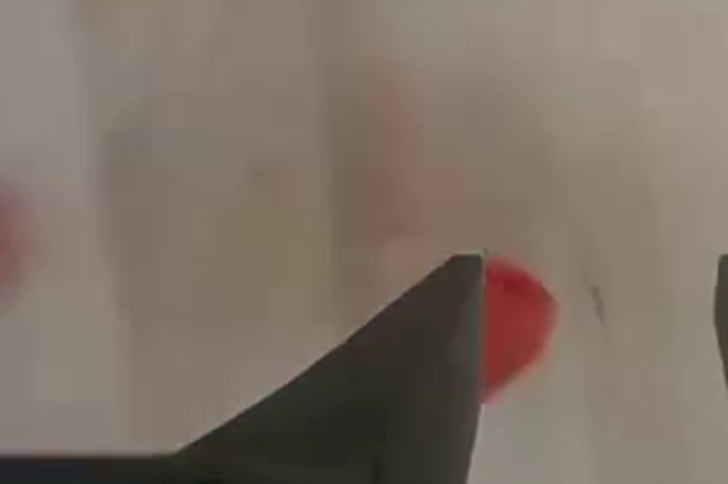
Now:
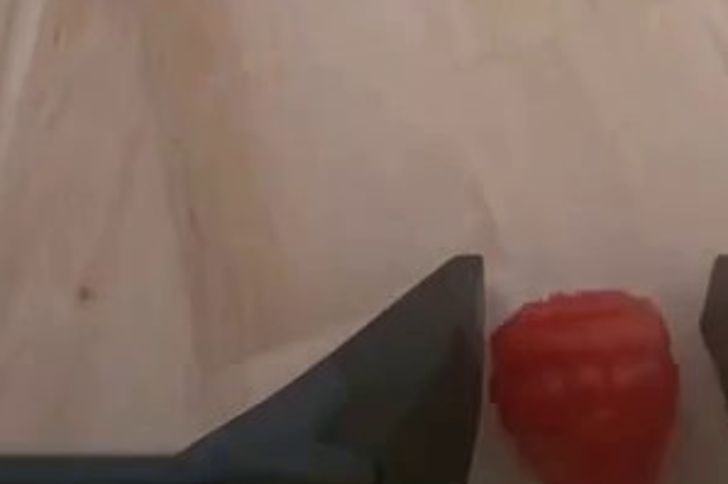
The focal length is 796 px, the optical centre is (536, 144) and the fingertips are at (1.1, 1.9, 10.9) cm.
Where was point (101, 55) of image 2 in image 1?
out of view
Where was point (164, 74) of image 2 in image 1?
[325, 6]
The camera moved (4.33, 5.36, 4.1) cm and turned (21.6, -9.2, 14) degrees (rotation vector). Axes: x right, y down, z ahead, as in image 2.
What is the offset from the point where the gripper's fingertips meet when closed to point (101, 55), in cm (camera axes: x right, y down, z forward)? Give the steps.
Same point in image 1: out of view, so can't triangulate
Depth by eye ≈ 12.7 cm
Right of the camera = (x − centre x) × depth / focal length = (101 − 536) × 12.7 / 796 = -6.9 cm
Down from the camera = (y − centre y) × depth / focal length = (55 − 144) × 12.7 / 796 = -1.4 cm
Offset = (right, down, depth) − fingertips = (-6.9, -1.4, 12.7) − (1.1, 1.9, 10.9) = (-8.0, -3.3, 1.8) cm
Is that point where the fingertips would close? no
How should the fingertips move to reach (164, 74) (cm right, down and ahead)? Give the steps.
Same point in image 1: (325, 6)
Lens distortion: small
With the camera's turn undone = (325, 6) rotated by (-21.6, 9.2, -14) degrees = (465, 346)
Disparity in x = 465 − 164 = 301 px
Pixels from centre = 465 − 536 = -71 px
Depth = (focal length × move right − pixels from centre × move ahead) / disparity = (796 × 4.33 − (-71) × 4.1) / 301 = (3446.68 − (-291.1)) / 301 = 3737.78 / 301 = 12.4 cm
Right of the camera = (x − centre x) × depth / focal length = (164 − 536) × 12.4 / 796 = -5.8 cm
Down from the camera = (y − centre y) × depth / focal length = (74 − 144) × 12.4 / 796 = -1.1 cm
Offset = (right, down, depth) − fingertips = (-5.8, -1.1, 12.4) − (1.1, 1.9, 10.9) = (-6.9, -3.0, 1.5) cm
Is that point where the fingertips would close? no
